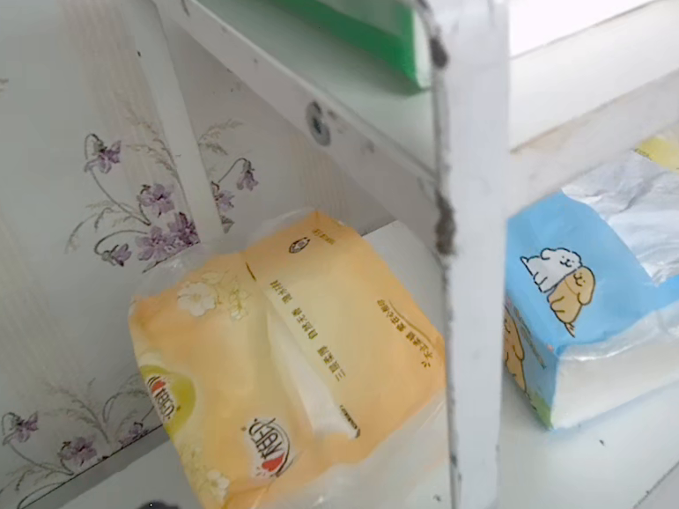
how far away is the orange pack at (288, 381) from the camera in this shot 24.1 centimetres
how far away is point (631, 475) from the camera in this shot 22.3 centimetres
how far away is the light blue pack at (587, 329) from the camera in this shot 21.7 centimetres
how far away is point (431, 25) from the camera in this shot 6.7 centimetres
